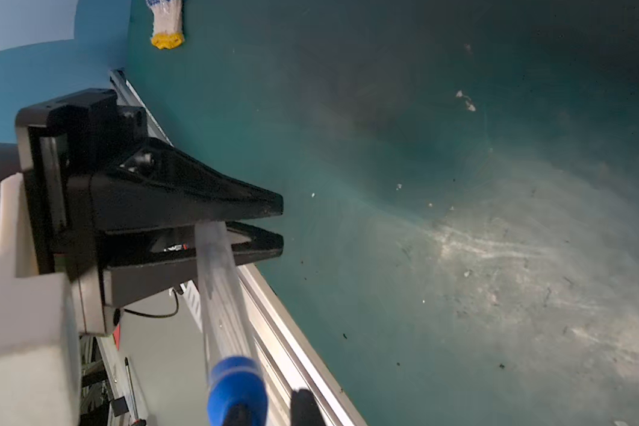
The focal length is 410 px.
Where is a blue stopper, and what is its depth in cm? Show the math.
Position in the image: (234, 384)
Edges: (207, 405), (268, 409)
Size in the image = sqrt((268 - 207)^2 + (409 - 405)^2) = 61 px
Physical size: about 1.4 cm
Distance from the camera = focal length * physical size / size in the image = 410 * 1.4 / 61 = 9.4 cm
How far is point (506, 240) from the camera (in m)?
0.188
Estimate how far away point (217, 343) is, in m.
0.108
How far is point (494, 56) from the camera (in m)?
0.186
